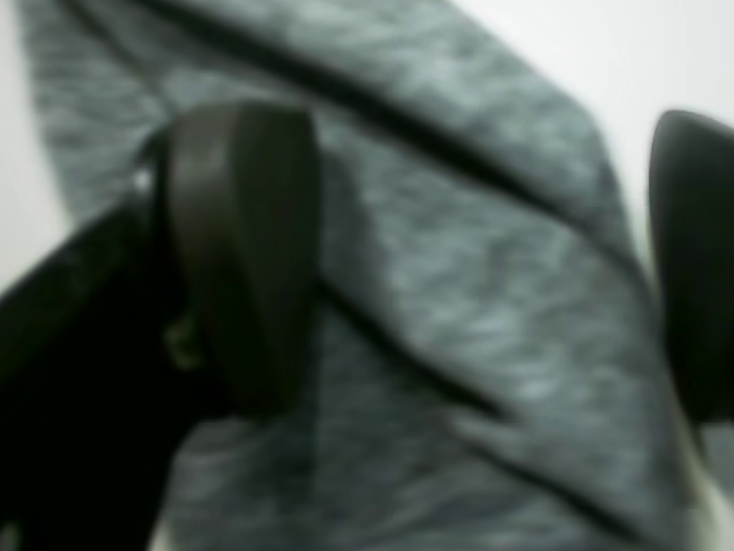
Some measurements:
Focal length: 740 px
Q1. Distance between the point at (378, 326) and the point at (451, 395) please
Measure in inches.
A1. about 0.6 inches

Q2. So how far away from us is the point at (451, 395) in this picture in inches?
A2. about 4.1 inches

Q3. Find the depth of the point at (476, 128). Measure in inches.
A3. about 4.1 inches

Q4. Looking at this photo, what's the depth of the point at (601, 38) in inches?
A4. about 4.8 inches

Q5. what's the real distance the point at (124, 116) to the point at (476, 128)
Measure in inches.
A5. about 2.2 inches

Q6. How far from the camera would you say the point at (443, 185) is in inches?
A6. about 4.3 inches

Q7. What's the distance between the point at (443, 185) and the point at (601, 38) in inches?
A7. about 1.7 inches

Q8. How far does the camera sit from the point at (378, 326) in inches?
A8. about 4.2 inches

